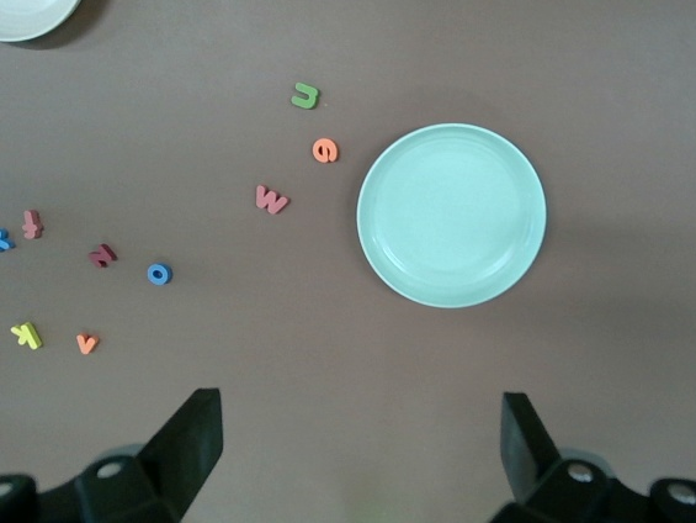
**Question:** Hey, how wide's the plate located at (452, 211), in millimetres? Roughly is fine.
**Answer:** 199mm

